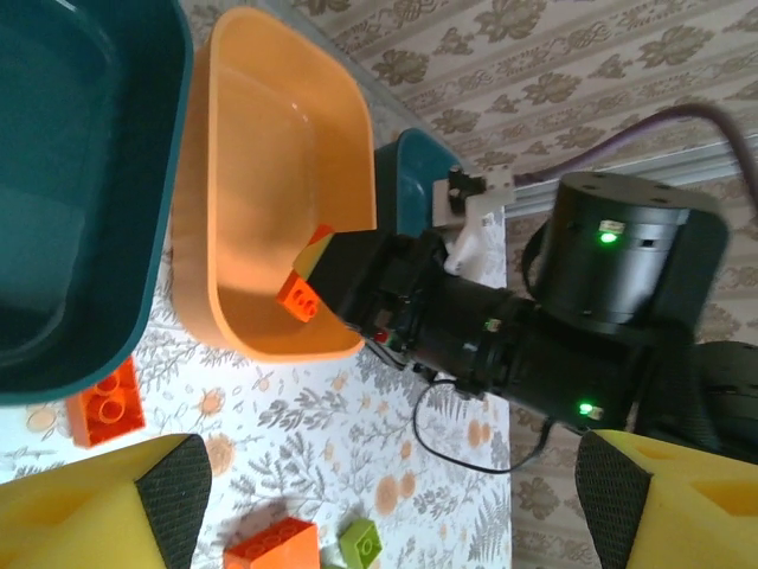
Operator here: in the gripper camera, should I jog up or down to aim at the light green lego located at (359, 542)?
down
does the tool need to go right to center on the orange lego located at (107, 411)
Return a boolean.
false
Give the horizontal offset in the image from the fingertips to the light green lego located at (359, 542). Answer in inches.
left by 0.9 in
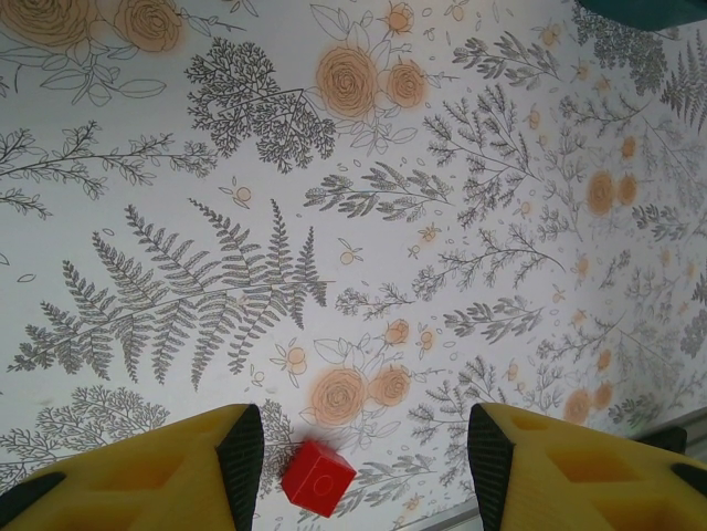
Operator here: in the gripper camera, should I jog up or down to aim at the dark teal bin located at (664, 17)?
up
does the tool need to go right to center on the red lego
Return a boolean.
false
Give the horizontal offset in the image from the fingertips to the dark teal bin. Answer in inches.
right by 9.2 in
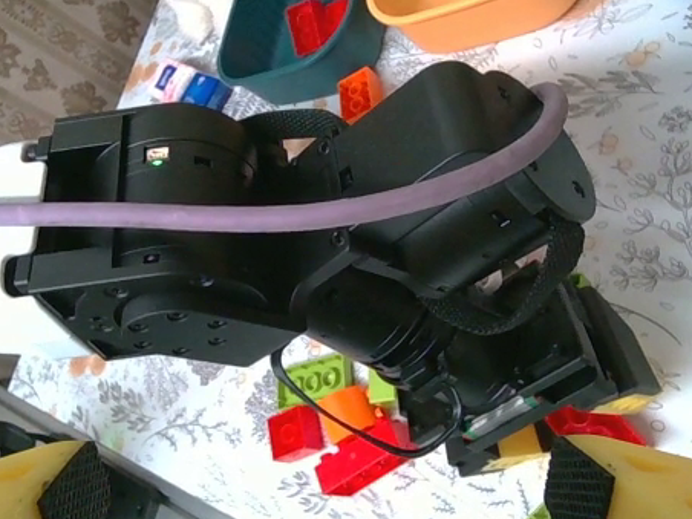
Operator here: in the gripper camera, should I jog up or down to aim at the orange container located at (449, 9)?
up
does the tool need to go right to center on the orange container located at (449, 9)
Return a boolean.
true
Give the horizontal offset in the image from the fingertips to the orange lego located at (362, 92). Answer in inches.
right by 1.5 in
